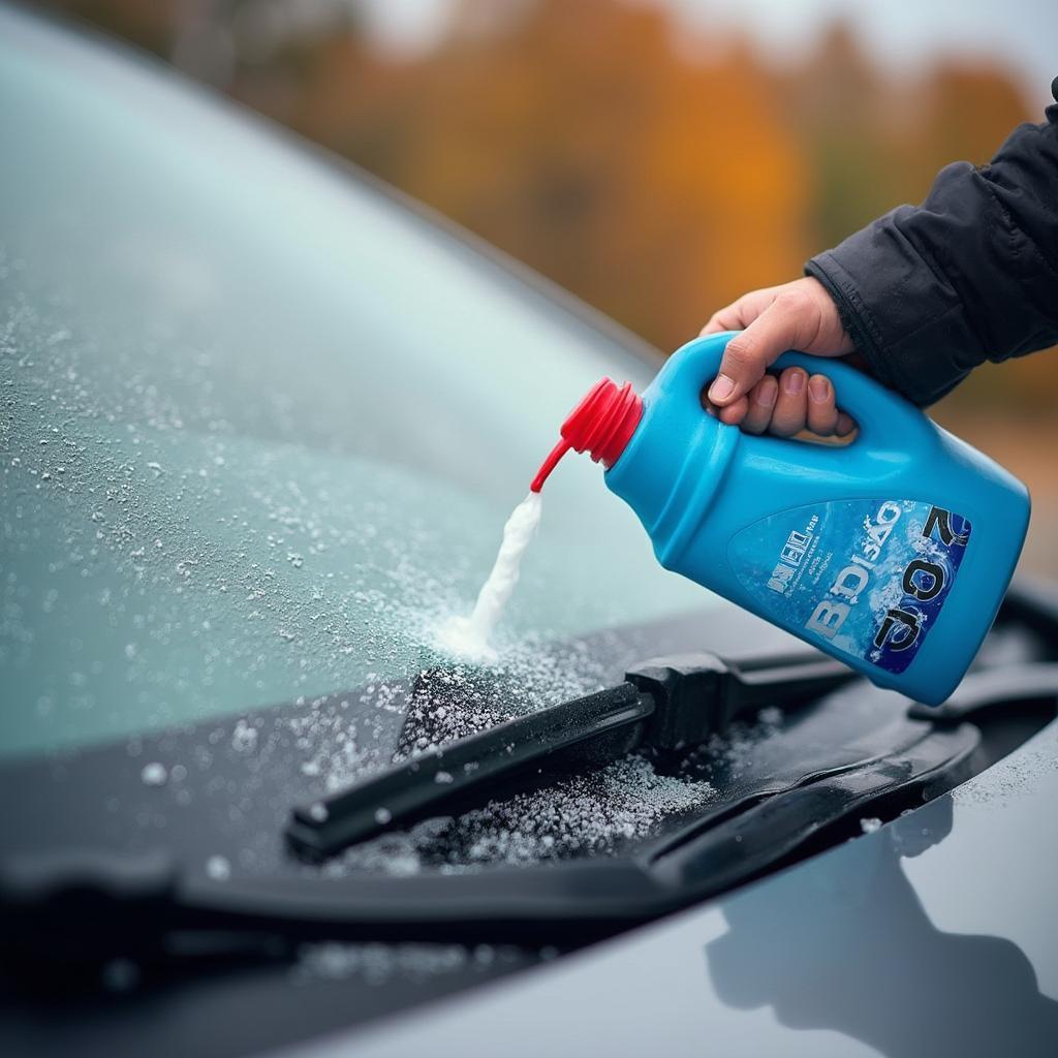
range to the red bottle cap @ <597, 428> (centimetres) ... 90.7
distance from camera to pixel <385, 831> (centimetres) ... 74.1
nearest pick (pixel <588, 888>, the bottle handle @ <845, 380>) ... pixel <588, 888>
